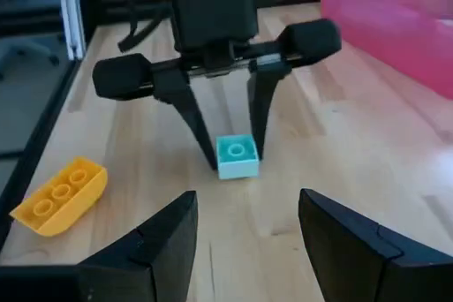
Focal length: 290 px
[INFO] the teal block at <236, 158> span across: 3.2 cm
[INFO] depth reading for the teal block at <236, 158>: 22.8 cm
